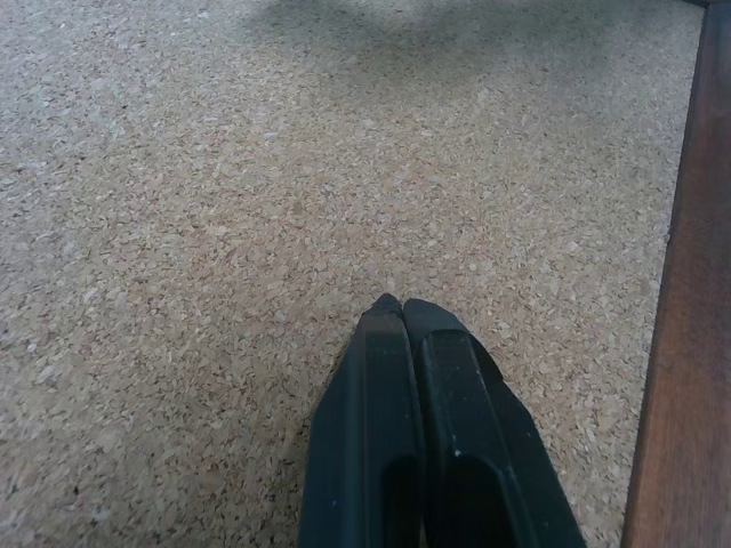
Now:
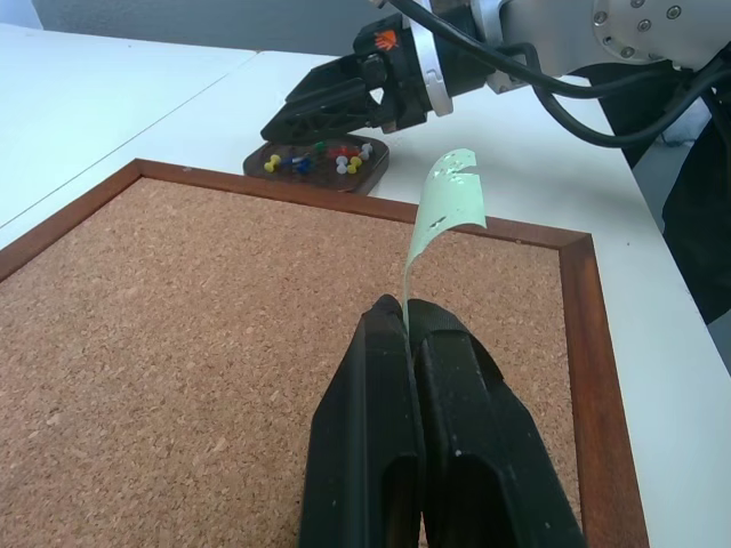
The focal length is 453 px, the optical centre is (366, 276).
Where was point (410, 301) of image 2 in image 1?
on the gripper
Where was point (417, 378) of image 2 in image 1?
on the gripper
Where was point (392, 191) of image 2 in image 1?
out of view
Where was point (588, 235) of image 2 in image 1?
out of view
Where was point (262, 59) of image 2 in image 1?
out of view
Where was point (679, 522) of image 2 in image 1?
out of view
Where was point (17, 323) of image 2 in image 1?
out of view
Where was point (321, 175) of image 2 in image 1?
out of view
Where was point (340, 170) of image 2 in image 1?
out of view
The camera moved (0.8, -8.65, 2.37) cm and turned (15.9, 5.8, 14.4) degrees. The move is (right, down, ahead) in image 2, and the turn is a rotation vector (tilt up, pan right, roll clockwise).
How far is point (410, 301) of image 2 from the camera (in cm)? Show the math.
In image 1: it moves with the camera, so can't triangulate
Estimated depth: about 9.4 cm
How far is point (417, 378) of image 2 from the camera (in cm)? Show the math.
In image 1: it moves with the camera, so can't triangulate
Estimated depth: about 6.8 cm
